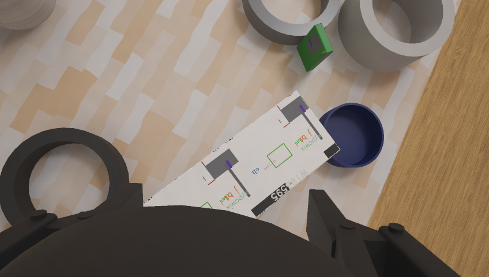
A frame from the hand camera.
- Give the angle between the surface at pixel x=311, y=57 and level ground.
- about 90°
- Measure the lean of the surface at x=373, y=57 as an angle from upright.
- about 0°
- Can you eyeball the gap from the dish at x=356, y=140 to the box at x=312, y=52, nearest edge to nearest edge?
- about 4.7 centimetres
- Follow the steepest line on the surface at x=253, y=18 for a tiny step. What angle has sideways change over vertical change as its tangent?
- about 0°
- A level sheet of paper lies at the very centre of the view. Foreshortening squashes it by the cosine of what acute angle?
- about 10°
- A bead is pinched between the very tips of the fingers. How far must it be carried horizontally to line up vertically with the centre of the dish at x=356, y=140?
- about 15.0 centimetres
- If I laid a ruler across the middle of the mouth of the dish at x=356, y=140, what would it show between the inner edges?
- about 6.0 centimetres
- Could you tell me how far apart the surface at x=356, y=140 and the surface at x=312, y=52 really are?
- about 10.4 centimetres
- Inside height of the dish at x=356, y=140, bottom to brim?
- about 2.0 centimetres
